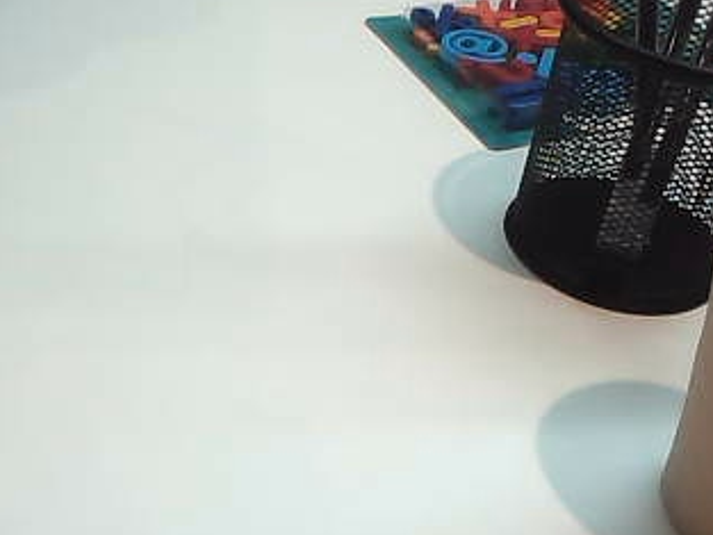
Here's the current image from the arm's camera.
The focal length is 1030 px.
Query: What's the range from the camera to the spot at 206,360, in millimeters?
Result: around 325mm
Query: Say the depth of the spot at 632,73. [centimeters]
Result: around 32cm
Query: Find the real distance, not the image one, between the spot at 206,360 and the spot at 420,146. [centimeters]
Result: around 16cm
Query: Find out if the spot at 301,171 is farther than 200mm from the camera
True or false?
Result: true
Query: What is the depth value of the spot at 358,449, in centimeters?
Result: around 30cm
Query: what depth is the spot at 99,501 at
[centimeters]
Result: around 28cm
